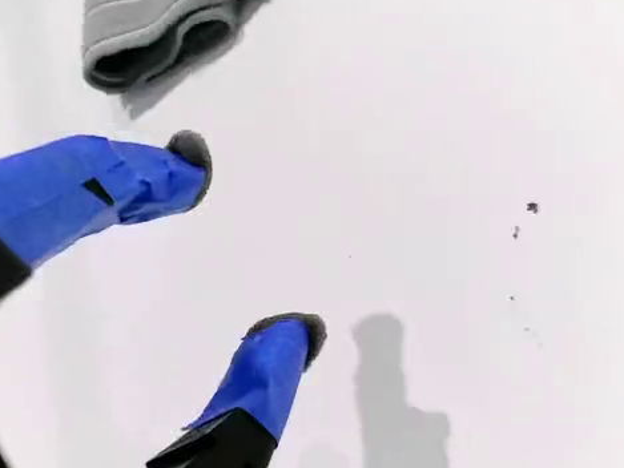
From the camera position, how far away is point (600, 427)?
163mm

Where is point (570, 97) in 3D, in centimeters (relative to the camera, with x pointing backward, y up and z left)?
(-18.6, 4.3, -8.1)

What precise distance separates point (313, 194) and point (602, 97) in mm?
107

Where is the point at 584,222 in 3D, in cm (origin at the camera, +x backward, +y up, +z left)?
(-17.6, 0.3, -8.1)

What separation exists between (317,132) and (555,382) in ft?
0.426

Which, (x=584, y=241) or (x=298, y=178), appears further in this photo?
(x=298, y=178)

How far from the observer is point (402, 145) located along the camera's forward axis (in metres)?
0.219

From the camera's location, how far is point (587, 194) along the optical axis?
177 millimetres

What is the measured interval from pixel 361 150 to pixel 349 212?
0.078 feet

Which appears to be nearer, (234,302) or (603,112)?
(603,112)

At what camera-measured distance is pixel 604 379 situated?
0.540 ft

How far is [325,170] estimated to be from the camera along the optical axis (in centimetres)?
23.6

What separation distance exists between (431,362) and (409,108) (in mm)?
92

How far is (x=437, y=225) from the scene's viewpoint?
204 millimetres

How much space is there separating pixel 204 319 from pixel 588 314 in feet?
0.496

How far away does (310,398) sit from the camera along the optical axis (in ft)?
0.713

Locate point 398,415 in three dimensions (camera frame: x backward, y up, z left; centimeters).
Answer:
(-19.6, -6.0, -2.9)

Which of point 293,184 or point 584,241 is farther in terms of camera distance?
point 293,184

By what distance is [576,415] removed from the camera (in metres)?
0.166

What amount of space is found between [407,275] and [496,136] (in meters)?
0.055

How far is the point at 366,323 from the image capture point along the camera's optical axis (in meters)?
0.211
